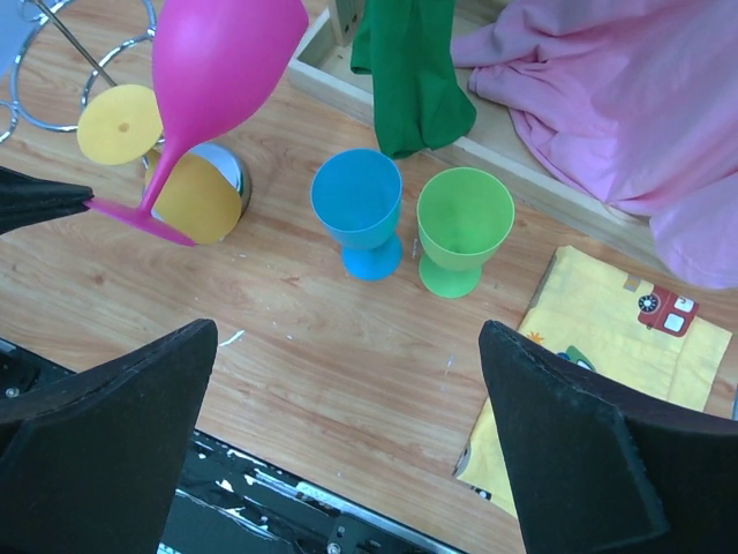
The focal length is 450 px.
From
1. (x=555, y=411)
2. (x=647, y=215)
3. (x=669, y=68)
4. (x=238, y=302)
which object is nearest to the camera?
(x=555, y=411)

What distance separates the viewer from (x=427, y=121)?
19.48 inches

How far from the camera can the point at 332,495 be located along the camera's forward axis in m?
0.485

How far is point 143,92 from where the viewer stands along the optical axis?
1.199ft

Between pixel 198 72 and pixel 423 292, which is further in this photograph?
pixel 423 292

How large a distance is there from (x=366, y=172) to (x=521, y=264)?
0.228 m

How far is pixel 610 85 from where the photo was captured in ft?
1.784

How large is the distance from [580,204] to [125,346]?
1.879ft

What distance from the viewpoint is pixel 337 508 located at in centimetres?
48.0

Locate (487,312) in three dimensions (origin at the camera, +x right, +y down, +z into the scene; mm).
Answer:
(142, 45, 525)

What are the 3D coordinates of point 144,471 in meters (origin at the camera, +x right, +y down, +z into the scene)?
(-0.051, 0.046, 0.103)

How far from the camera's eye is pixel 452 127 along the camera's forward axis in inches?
20.65

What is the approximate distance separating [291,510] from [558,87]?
603mm

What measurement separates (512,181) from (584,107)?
5.92 inches

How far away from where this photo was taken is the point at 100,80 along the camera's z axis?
694 mm

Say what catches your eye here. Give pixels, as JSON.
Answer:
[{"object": "yellow glass", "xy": [194, 199]}]

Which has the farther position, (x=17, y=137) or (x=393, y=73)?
(x=17, y=137)

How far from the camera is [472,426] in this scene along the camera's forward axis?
49.0 centimetres
